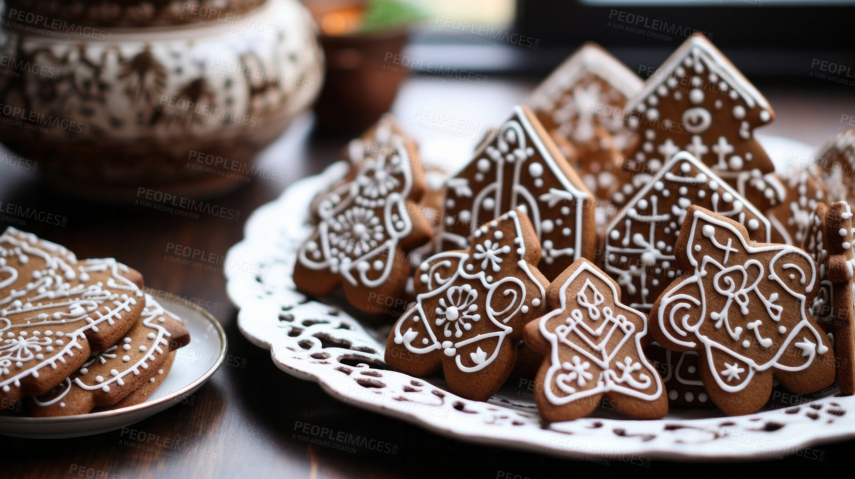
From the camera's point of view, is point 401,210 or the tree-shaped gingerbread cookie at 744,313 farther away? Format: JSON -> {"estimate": "point 401,210"}
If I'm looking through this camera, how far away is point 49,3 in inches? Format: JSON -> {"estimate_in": 21.0}
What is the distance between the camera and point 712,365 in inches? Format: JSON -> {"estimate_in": 16.2}
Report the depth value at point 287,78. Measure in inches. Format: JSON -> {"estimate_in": 22.9}
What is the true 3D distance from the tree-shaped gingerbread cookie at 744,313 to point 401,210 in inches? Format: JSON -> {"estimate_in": 6.3}
